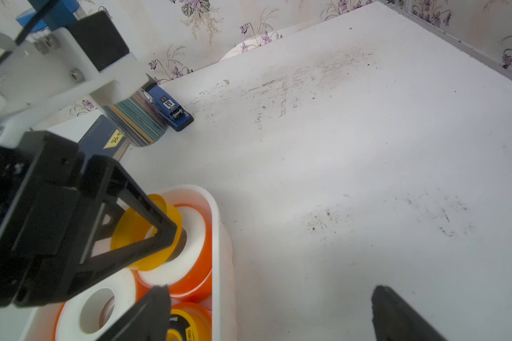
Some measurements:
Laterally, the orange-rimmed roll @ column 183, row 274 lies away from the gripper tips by 67 mm left.
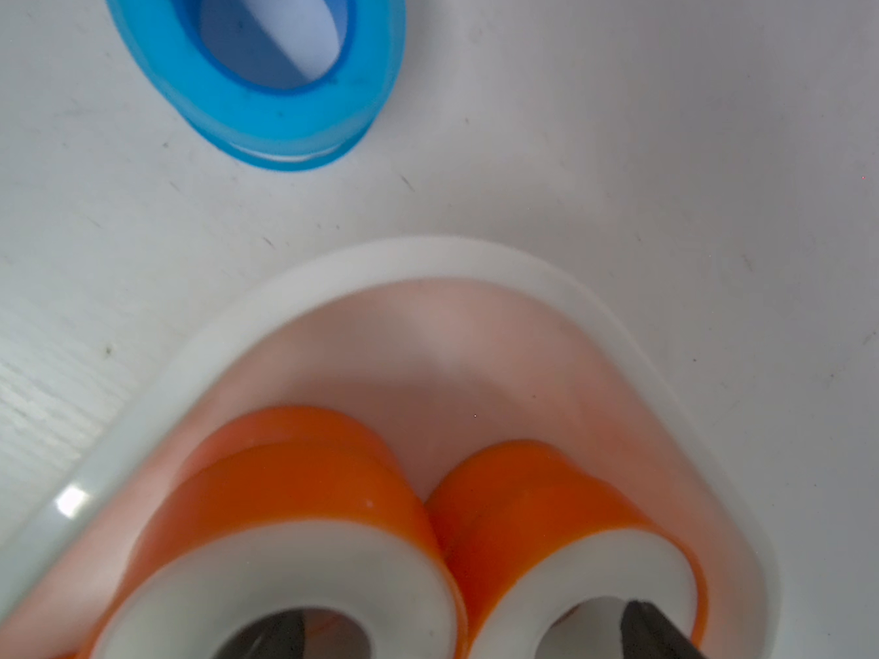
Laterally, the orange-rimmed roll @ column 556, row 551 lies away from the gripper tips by 23 mm right.
